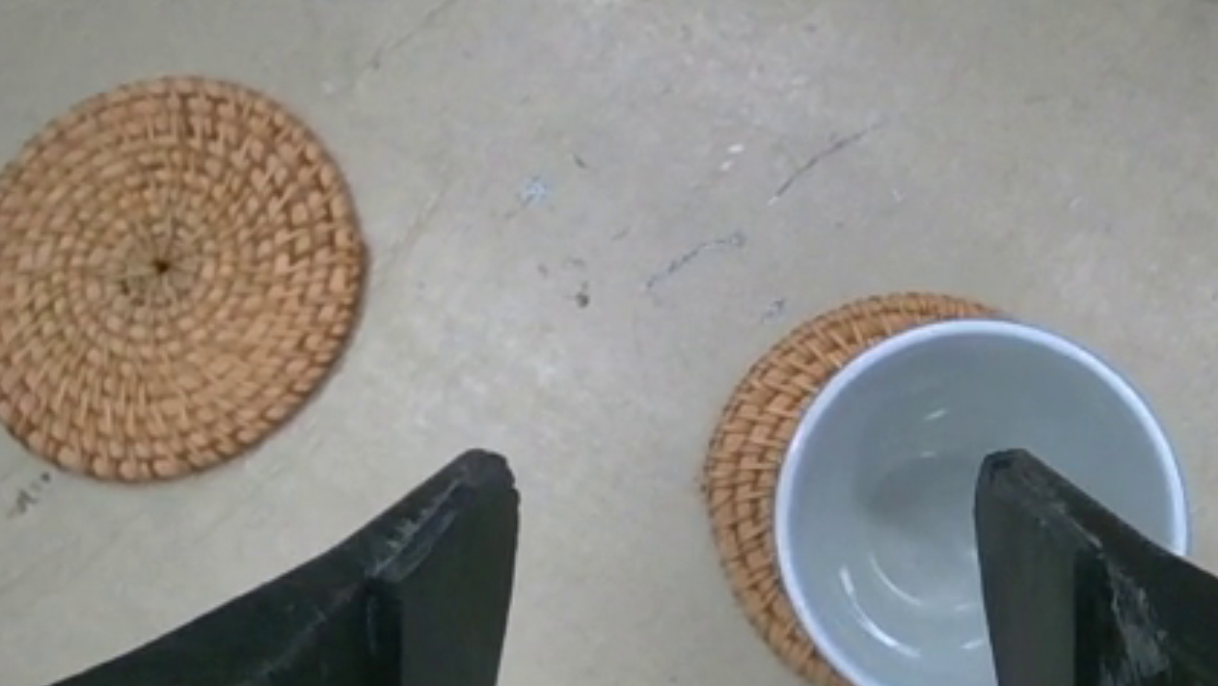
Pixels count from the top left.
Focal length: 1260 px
(1) Down or up in the picture: which way must the grey-blue cup go to end up at the woven brown coaster seen at (169, 253)?
Solution: up
(2) Toward the grey-blue cup: must the woven brown coaster seen at (169, 253) shift left or right in the frame?
Solution: right
(3) Does the woven brown coaster seen at (169, 253) come in narrower than 200 millimeters? Return a boolean.
Solution: True
